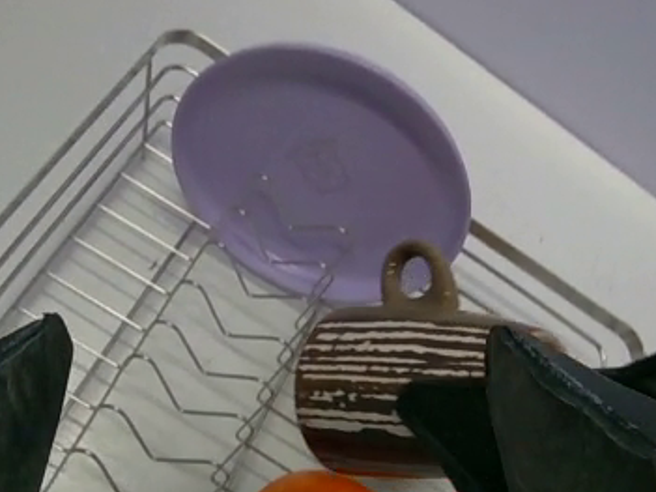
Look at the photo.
point x=55, y=418 distance from viewpoint - 14.1 cm
point x=423, y=259 distance from viewpoint - 30.6 cm
point x=399, y=453 distance from viewpoint - 25.4 cm
point x=316, y=305 distance from viewpoint - 55.1 cm
point x=557, y=195 distance from viewpoint - 72.2 cm
point x=610, y=259 distance from viewpoint - 71.5 cm
point x=185, y=167 observed depth - 49.3 cm
